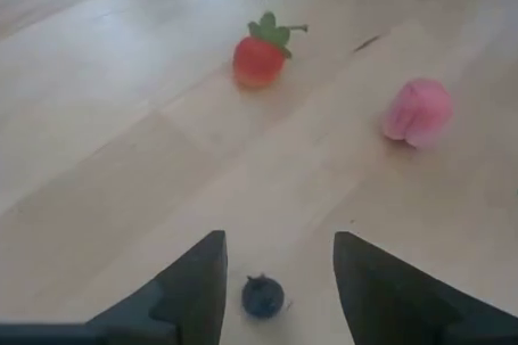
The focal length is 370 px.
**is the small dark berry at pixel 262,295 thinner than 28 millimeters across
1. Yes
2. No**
1

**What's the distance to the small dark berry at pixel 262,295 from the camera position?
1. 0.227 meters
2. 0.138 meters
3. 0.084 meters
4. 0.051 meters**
2

